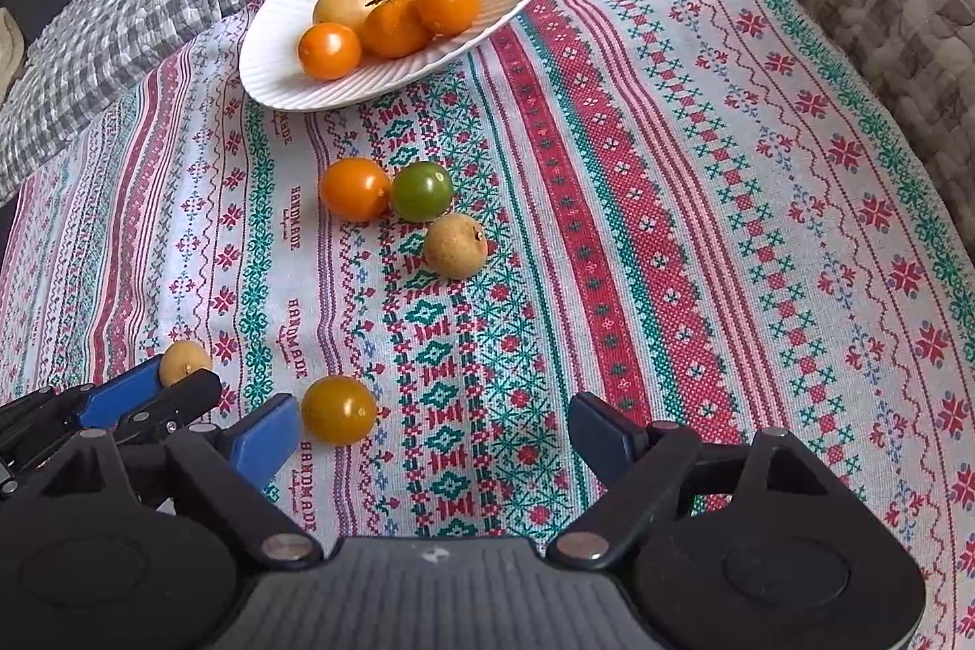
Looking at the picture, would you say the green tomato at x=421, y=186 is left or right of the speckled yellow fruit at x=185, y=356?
right
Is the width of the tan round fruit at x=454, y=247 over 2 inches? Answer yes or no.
no
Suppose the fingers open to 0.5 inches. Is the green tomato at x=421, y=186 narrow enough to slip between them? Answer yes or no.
no
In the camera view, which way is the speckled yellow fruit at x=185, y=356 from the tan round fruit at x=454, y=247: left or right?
left
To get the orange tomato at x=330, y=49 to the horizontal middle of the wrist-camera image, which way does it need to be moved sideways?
right
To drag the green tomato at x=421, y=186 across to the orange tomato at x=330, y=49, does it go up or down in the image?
up
